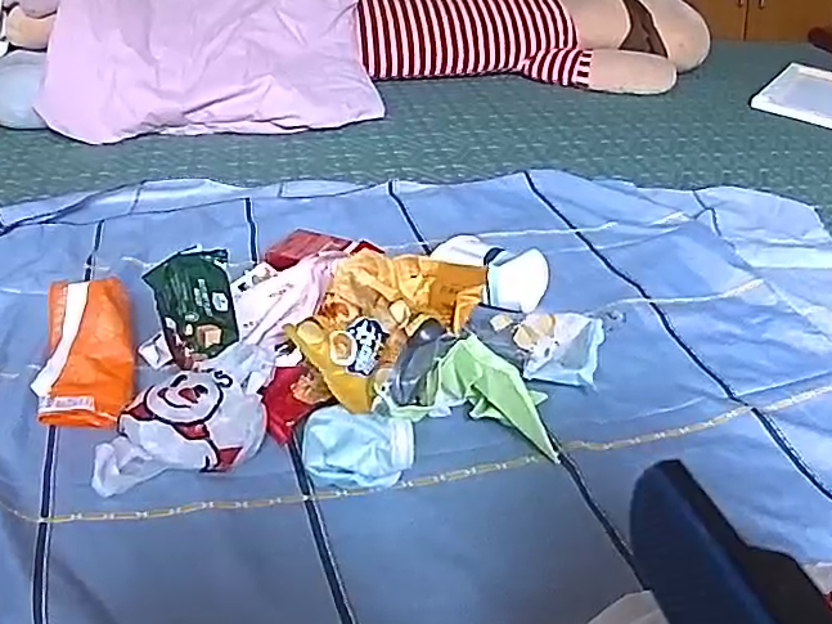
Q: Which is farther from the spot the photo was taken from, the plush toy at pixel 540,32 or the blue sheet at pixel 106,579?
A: the plush toy
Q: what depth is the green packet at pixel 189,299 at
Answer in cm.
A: 50.5 centimetres
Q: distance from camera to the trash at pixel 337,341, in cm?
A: 52.1 centimetres
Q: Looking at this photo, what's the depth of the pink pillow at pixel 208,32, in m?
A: 1.126 metres
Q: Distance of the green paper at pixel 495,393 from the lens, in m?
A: 0.496 metres
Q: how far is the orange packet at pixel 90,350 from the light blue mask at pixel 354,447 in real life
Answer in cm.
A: 21.8 centimetres
